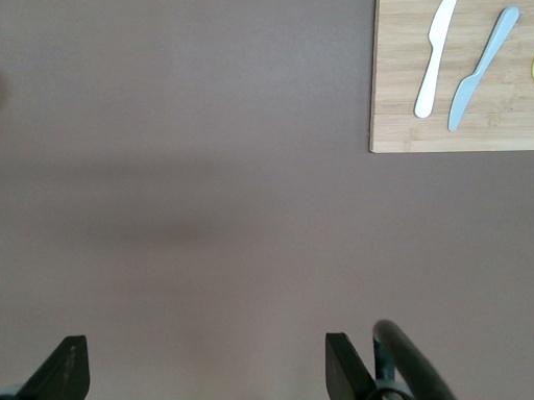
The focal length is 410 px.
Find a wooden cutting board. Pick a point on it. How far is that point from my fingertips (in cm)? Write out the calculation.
Where the fingertips would meet: pixel (206, 340), depth ≈ 16.4 cm
Wooden cutting board: pixel (512, 114), depth ≈ 56.2 cm
Ahead = object depth - fingertip depth = 56.2 - 16.4 = 39.8 cm
Right of the fingertips ≈ 40.4 cm
Down from the fingertips ≈ -17.2 cm
Distance = √(ahead² + right² + down²) = √(39.8² + 40.4² + (-17.2)²) = 59.3 cm
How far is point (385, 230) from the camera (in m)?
0.617
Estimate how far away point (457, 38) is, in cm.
54.4
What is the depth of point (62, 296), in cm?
65.8
